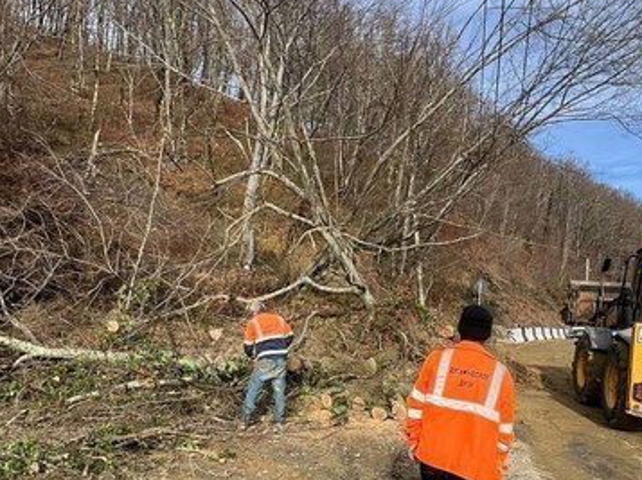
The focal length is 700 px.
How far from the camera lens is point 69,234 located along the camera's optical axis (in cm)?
1082

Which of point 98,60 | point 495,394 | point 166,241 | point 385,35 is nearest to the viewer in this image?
point 495,394

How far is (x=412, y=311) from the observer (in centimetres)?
1222

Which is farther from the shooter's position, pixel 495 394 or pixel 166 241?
pixel 166 241

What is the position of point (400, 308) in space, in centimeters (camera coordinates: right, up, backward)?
(137, -119, -1190)

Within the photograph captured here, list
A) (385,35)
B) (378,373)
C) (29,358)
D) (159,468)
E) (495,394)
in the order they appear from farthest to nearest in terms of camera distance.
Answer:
(385,35) > (378,373) > (29,358) > (159,468) > (495,394)

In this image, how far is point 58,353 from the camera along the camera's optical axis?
800cm

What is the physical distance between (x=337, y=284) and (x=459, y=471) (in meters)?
9.07

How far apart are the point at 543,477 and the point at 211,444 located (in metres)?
3.18

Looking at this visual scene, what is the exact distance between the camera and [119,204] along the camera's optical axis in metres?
11.7

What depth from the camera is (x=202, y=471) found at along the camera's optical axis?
5.70m

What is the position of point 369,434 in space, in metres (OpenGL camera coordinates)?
(0.53, -2.11, -7.37)

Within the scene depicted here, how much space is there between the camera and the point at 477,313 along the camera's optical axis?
3867mm

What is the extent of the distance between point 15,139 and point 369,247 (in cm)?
648

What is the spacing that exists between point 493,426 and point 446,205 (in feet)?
31.3

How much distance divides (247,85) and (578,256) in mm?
37403

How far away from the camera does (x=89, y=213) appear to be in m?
10.8

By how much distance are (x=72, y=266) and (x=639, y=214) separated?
53.4 m

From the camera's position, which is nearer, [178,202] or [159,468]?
[159,468]

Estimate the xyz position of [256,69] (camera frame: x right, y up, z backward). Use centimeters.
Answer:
(-110, 288, -1224)

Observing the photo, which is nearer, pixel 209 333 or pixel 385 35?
pixel 209 333

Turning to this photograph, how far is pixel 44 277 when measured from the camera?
9823mm

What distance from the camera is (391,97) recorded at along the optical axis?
13.5 meters
